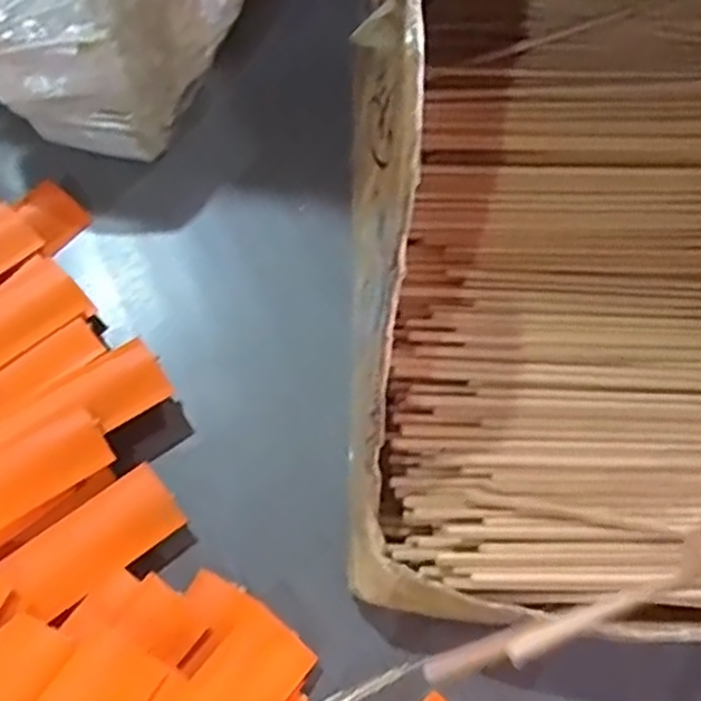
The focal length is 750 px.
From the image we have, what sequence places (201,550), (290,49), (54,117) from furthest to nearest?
(290,49)
(54,117)
(201,550)

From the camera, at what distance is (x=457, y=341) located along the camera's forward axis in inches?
17.74

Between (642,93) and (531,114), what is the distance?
72mm

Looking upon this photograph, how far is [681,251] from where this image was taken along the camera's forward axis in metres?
0.480

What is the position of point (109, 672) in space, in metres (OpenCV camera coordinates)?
(-0.127, 0.171, 0.398)

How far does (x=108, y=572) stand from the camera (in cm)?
42.7

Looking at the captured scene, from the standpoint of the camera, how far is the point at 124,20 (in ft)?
1.660

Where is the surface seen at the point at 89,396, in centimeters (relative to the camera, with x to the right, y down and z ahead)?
(-15.7, 2.8, 45.5)

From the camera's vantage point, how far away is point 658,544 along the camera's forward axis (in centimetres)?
40.2

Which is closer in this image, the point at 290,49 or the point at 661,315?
the point at 661,315

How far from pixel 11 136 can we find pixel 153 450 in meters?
0.294

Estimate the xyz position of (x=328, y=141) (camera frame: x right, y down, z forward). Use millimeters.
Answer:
(-17, -164, 591)

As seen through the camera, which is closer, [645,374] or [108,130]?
[645,374]

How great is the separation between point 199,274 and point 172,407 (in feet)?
0.383

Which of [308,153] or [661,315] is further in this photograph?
[308,153]

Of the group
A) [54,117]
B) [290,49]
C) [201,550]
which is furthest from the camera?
[290,49]

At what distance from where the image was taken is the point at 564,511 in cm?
41.1

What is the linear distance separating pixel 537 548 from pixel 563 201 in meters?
0.215

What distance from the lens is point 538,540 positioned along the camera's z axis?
0.405 m

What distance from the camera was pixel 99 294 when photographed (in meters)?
0.543

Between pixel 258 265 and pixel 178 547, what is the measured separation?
215mm

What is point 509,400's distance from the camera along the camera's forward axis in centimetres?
44.0

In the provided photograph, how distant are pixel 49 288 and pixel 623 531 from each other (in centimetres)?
38.3
